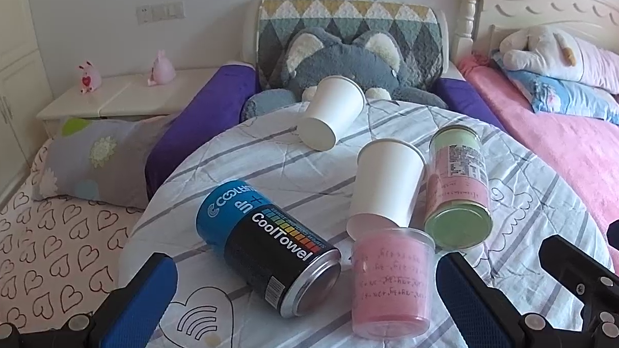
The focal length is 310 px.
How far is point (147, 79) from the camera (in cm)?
128.5
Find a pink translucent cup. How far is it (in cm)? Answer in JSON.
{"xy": [392, 260], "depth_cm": 20.2}
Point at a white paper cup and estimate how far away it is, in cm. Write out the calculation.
Location: (338, 101)
Opposite edges: (311, 102), (351, 125)
Span in the image = √((351 - 311)² + (125 - 102)²) = 46 px
Real span ≈ 5.9 cm
Depth = focal length × real span / span in the image = 310 × 5.9 / 46 = 39.8 cm
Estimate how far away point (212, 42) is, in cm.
125.7
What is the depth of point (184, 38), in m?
1.254
